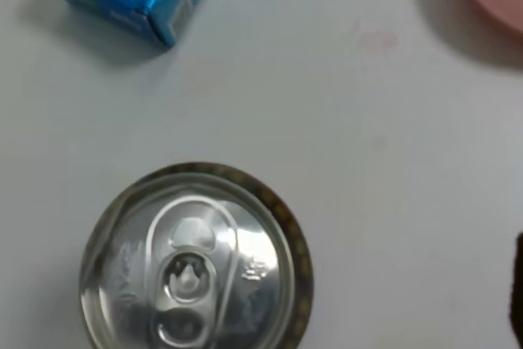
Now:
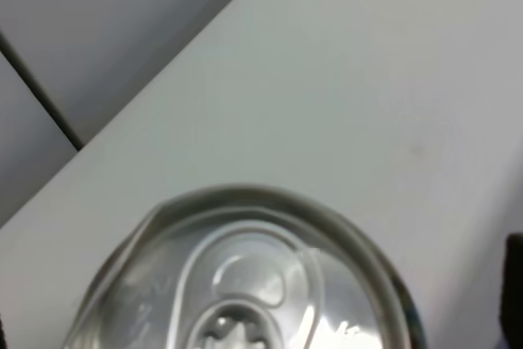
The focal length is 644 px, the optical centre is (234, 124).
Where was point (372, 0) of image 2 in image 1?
out of view
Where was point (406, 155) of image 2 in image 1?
out of view
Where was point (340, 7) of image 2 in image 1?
out of view
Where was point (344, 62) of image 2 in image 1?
out of view
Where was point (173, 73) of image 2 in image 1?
out of view
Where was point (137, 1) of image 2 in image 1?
out of view
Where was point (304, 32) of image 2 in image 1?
out of view
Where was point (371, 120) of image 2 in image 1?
out of view
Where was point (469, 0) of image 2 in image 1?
out of view
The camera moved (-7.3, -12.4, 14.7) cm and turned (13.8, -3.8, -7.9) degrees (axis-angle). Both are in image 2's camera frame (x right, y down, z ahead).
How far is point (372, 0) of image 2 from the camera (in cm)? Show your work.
Same point in image 1: out of view, so can't triangulate
Depth ≈ 27.9 cm
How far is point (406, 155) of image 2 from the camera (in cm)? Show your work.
Same point in image 1: out of view, so can't triangulate
Depth ≈ 24.0 cm
